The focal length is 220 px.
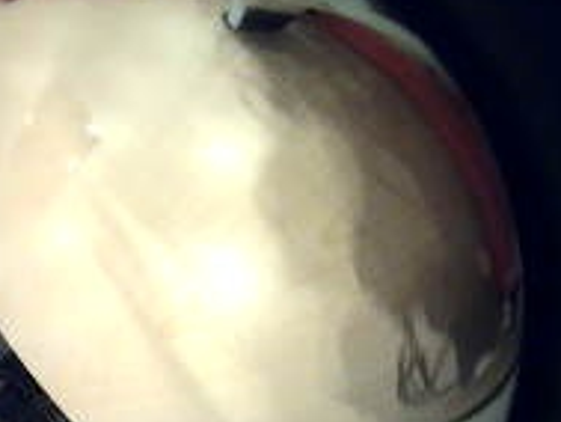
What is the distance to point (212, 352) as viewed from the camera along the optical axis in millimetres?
85

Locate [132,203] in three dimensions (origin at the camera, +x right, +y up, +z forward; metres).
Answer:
(-0.055, 0.007, 0.078)

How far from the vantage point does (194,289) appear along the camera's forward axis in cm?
8.2

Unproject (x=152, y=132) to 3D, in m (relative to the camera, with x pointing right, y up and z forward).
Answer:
(-0.041, 0.032, 0.078)

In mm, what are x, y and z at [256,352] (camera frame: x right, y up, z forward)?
(-4, -56, 86)

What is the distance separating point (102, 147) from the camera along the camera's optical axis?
0.249ft

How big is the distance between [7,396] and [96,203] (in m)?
2.009

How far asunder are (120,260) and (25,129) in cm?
9.4

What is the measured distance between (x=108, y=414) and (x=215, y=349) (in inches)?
5.06

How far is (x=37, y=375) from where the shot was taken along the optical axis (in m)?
0.079

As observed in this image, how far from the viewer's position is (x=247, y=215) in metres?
0.082

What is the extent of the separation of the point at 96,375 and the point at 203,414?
3.21 inches

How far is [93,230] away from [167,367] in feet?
0.265

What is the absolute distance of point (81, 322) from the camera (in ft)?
0.261

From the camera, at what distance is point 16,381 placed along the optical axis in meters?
0.423

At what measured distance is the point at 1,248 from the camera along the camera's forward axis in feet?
0.234

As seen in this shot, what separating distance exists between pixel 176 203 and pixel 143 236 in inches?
0.77

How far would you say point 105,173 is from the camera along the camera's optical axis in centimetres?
7.7
